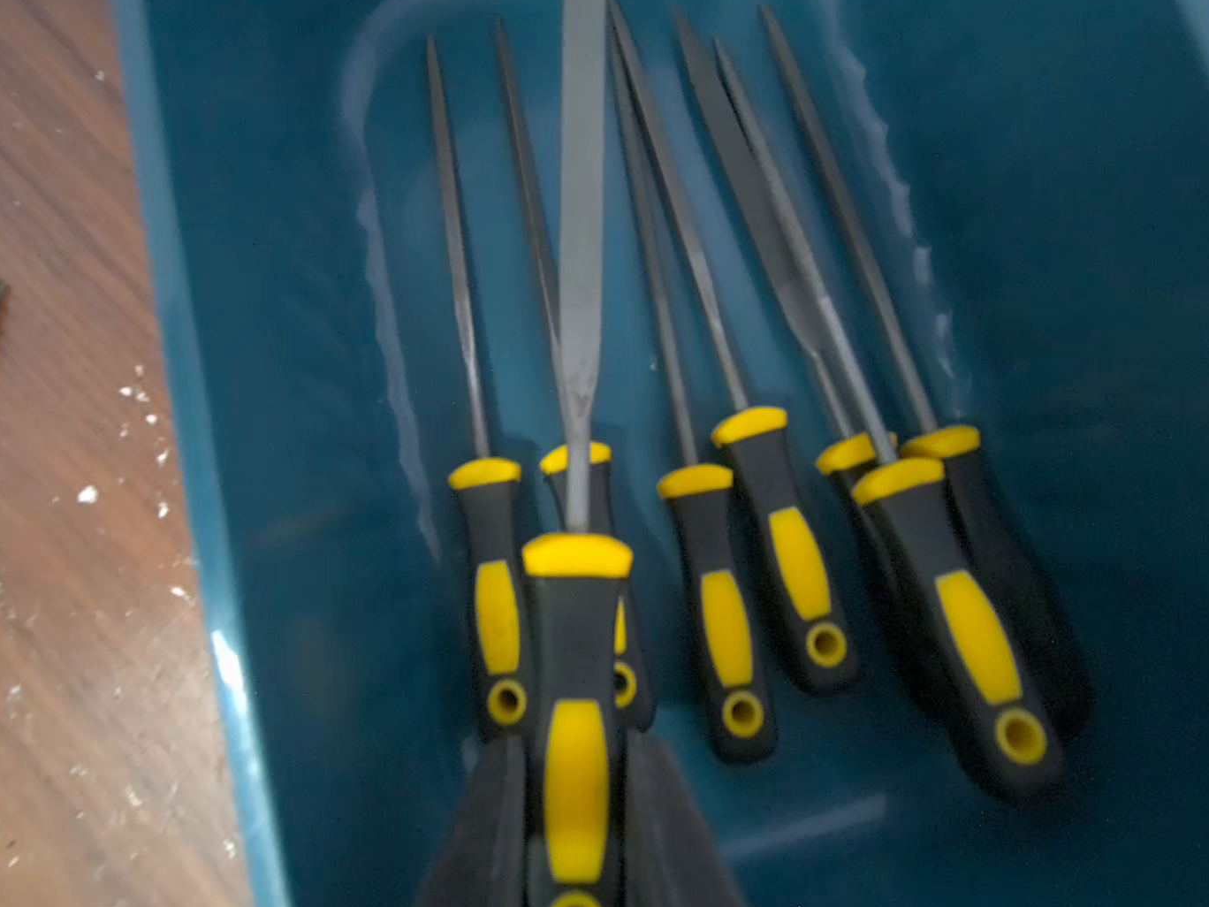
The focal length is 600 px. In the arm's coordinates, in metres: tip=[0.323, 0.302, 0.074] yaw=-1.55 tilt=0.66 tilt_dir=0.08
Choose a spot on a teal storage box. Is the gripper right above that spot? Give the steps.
Teal storage box: at (1019, 47)
Going straight down, the gripper lands at: (567, 782)
Error right in the picture ≈ 0.084 m
Error up in the picture ≈ 0.120 m
Picture right, in the arm's axes = (cos(yaw), sin(yaw)) = (cos(-1.55), sin(-1.55)) = (0.021, -1.000)
Picture up, in the arm's axes = (-sin(yaw), cos(yaw)) = (1.000, 0.021)
Move = error right × picture right + error up × picture up = 0.084 × (0.021, -1.000) + 0.120 × (1.000, 0.021) = (0.122, -0.081) m
New position = tip + move = (0.323, 0.302) + (0.122, -0.081) = (0.445, 0.221) m
Distance to move = √(0.122² + (-0.081)²) = 0.146 m
Lined up (within 0.02 m)? 0.146 ≥ 0.02, so no
